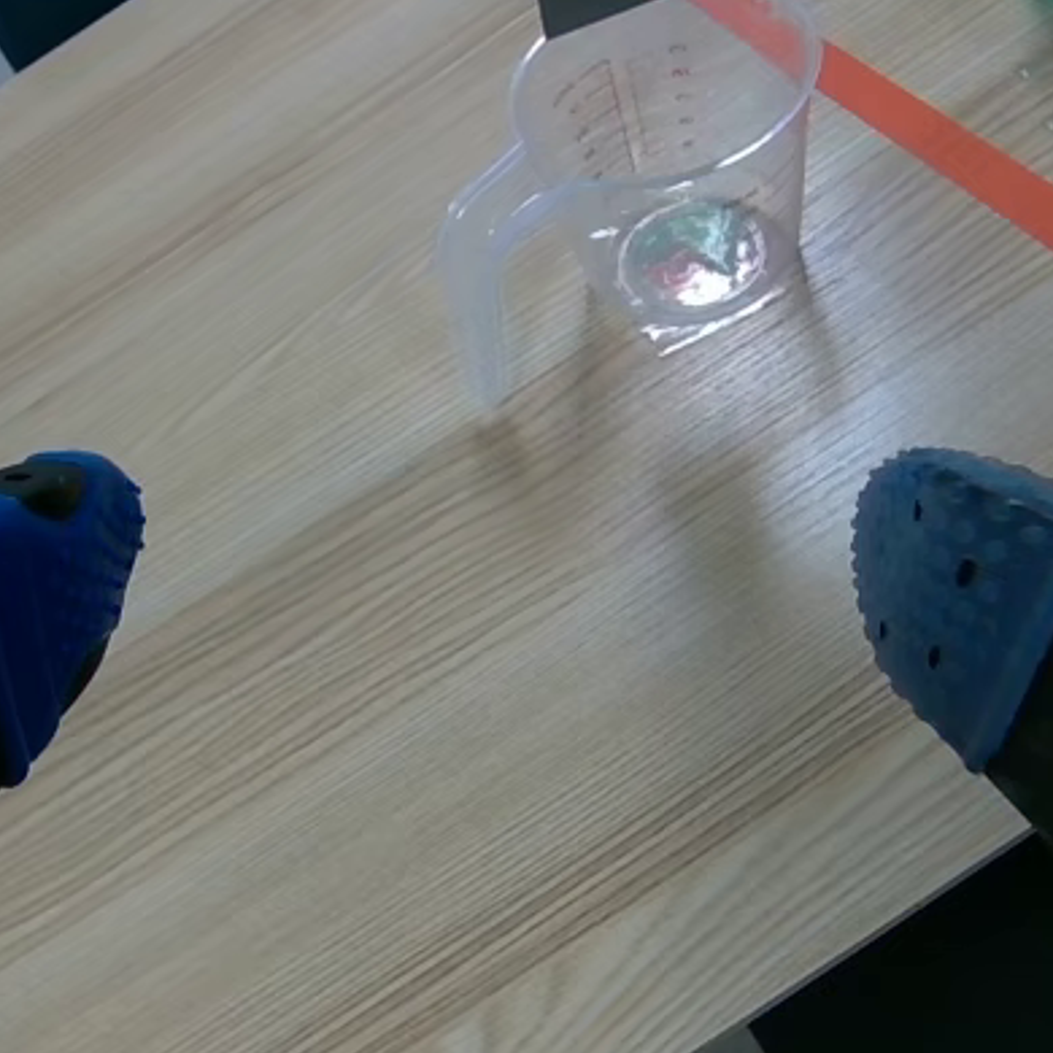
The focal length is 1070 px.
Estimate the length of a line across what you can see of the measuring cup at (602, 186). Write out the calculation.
True span ≈ 11.1 cm
Edges: (441, 238), (806, 122)
Span in the image = √((806 - 441)² + (238 - 122)²) = 383 px
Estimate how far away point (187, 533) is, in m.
0.40
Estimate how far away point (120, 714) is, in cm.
37.1
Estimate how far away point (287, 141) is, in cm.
49.8
